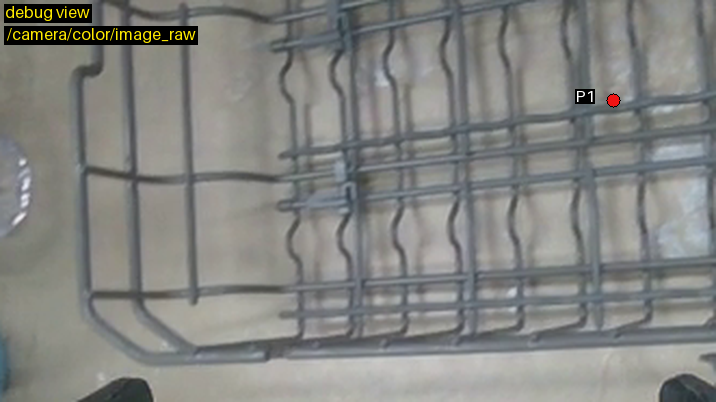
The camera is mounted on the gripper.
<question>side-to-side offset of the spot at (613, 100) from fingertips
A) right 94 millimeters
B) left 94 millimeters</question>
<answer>A) right 94 millimeters</answer>
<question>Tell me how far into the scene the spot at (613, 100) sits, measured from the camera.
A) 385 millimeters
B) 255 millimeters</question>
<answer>A) 385 millimeters</answer>
